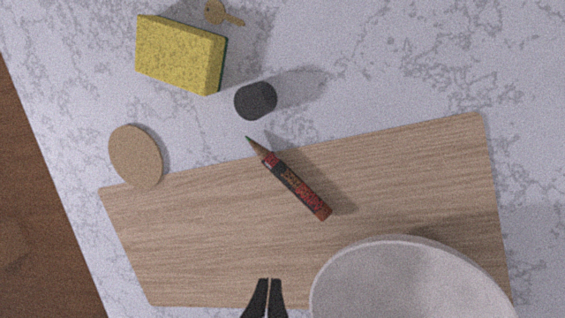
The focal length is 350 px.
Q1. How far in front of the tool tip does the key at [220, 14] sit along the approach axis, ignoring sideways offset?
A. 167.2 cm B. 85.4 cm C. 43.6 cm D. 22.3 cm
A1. D

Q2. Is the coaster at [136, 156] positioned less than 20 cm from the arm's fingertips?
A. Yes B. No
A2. B

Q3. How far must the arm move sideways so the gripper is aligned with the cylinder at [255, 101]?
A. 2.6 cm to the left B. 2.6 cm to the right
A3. A

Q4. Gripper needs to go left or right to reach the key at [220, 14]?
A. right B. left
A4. B

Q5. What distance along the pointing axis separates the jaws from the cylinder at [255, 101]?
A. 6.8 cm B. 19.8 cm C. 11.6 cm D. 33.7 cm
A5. B

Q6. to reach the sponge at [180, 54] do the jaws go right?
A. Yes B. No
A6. B

